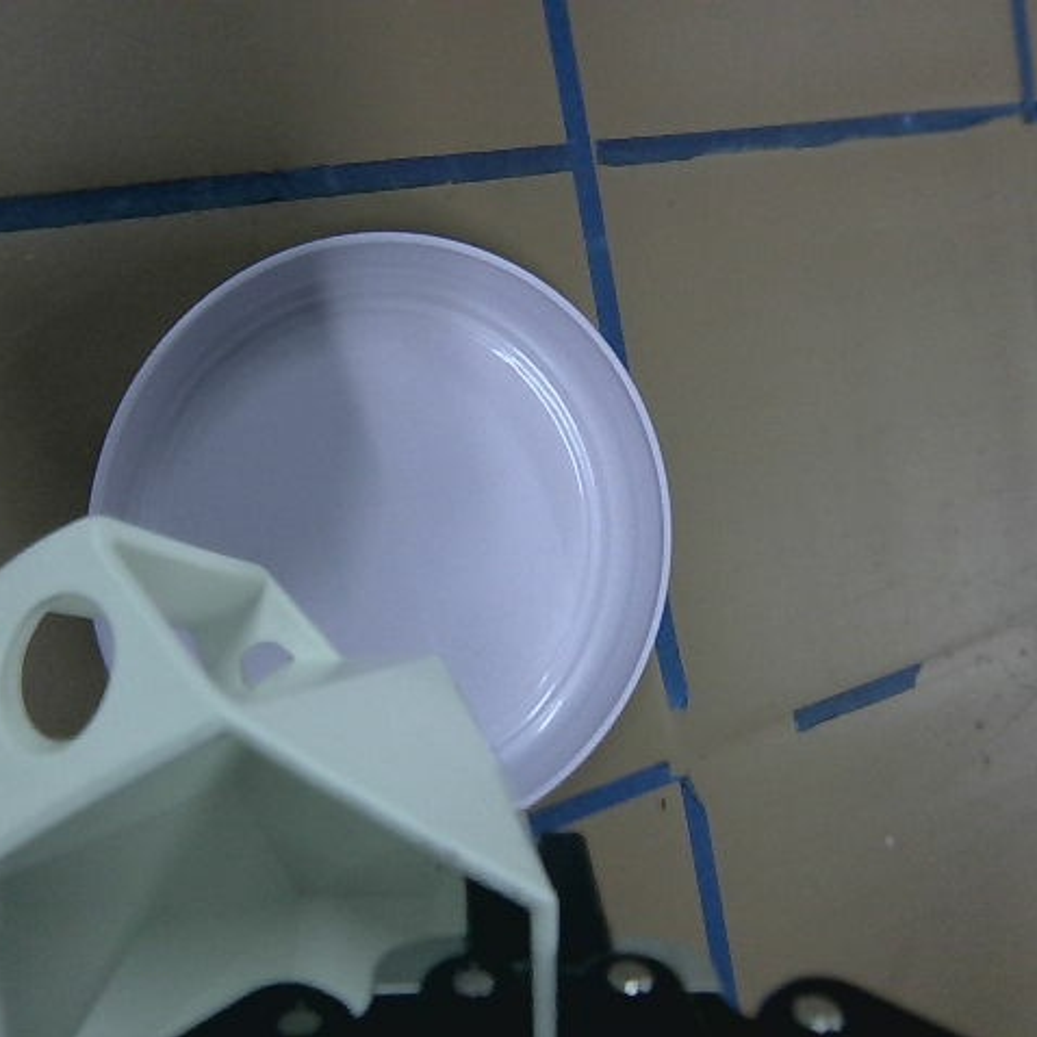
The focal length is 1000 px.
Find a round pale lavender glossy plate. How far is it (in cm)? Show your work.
Location: (387, 421)
Edge pixels: (191, 311), (654, 626)
Apparent span = sqrt((654 - 191)**2 + (626 - 311)**2) = 560 px
Actual span ~ 19.1 cm
Distance = focal length * actual span / apparent span = 1000 * 19.1 / 560 = 34.1 cm
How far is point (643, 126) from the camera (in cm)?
38.0
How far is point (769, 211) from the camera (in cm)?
40.5
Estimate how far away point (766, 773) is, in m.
0.418
